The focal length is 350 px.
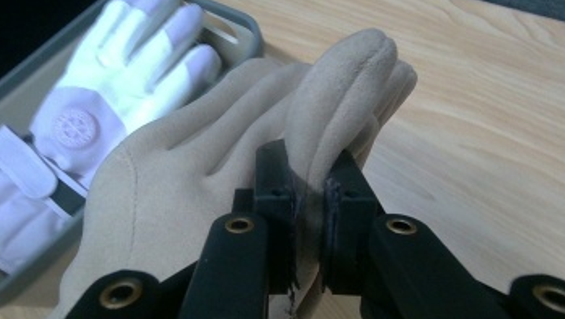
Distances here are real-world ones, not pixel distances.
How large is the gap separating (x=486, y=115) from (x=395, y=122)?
0.065m

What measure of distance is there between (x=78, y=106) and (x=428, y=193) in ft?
0.871

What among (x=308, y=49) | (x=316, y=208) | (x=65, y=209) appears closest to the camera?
(x=316, y=208)

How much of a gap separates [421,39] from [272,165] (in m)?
0.285

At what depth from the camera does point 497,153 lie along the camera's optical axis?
0.255 m

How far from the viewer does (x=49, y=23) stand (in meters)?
0.490

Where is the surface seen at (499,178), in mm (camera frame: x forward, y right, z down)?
(247, 148, 13)

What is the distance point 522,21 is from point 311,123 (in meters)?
0.308

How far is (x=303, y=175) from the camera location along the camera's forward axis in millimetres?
92

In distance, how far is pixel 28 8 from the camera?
0.464 metres

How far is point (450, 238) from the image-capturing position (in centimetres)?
23.5

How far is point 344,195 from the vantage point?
0.259 ft

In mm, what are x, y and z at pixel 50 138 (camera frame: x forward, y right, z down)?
(257, -176, -16)

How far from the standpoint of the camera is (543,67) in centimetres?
28.0

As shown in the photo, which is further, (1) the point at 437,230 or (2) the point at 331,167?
(1) the point at 437,230

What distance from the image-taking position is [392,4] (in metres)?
0.352

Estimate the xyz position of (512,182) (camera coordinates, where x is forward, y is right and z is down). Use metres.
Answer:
(0.243, 0.154, 0.015)

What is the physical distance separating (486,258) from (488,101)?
12.3cm

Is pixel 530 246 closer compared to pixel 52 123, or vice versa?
pixel 530 246

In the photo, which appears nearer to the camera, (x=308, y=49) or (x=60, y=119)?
(x=60, y=119)

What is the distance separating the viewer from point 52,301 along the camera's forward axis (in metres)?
0.236

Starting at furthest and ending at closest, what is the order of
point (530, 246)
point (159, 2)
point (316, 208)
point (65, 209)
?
point (159, 2)
point (65, 209)
point (530, 246)
point (316, 208)

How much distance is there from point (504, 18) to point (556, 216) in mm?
180
